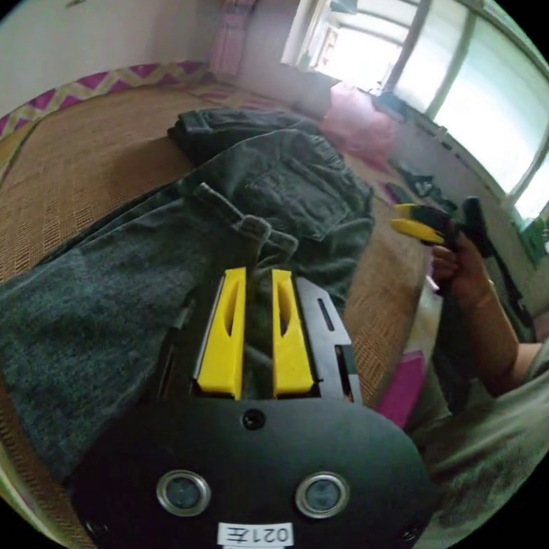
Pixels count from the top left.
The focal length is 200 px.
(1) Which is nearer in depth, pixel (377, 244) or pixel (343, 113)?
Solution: Pixel (377, 244).
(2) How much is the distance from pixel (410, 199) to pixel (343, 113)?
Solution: 52.8 centimetres.
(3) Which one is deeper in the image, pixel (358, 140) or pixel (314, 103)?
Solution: Pixel (314, 103).
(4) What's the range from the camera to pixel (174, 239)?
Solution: 24.5 centimetres.
